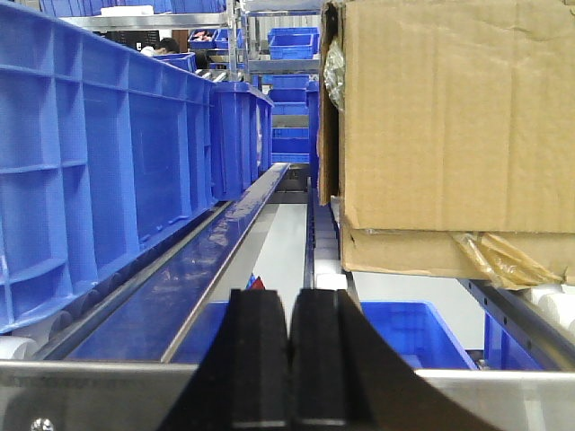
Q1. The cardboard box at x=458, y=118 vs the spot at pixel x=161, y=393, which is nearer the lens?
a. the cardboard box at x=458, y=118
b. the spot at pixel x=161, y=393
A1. b

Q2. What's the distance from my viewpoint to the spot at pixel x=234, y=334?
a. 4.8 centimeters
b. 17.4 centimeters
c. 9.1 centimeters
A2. c

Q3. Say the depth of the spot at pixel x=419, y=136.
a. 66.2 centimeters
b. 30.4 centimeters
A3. b

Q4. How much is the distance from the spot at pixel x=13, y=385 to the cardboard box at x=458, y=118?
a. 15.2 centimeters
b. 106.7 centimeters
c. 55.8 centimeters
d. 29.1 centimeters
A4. d

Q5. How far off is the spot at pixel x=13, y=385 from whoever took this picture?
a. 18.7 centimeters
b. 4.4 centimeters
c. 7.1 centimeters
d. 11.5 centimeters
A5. a

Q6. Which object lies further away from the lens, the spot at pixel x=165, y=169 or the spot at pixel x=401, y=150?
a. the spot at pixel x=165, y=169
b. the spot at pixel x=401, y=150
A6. a

